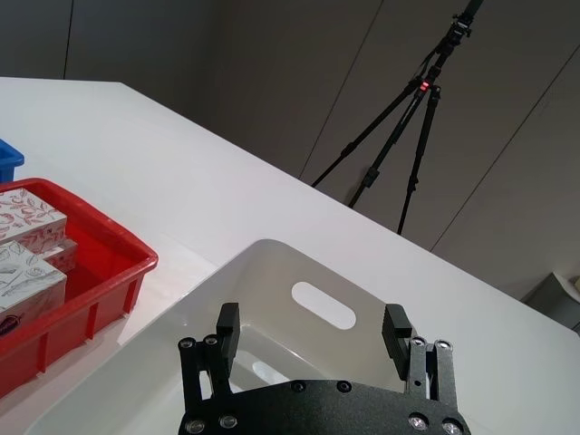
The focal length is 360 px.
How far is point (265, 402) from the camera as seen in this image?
0.440ft

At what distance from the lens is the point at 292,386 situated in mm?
141

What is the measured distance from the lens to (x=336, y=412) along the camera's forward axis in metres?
0.131

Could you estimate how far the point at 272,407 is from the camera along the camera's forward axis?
0.435ft

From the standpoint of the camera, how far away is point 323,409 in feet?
0.435

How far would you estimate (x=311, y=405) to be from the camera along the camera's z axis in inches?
5.28

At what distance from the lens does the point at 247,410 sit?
0.430 feet
